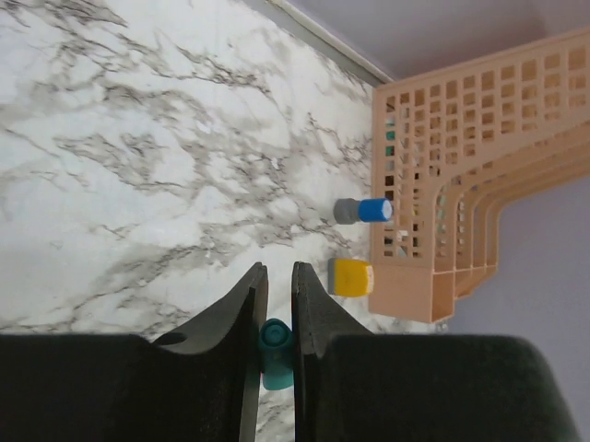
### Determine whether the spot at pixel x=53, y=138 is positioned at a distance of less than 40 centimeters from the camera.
Yes

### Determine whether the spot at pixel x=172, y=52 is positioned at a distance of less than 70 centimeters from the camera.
Yes

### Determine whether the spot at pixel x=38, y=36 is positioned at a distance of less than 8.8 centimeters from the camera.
No

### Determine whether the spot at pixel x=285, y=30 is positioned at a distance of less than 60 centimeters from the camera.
Yes

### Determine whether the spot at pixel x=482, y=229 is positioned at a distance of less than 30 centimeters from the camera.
No

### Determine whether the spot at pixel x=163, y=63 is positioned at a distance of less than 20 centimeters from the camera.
No

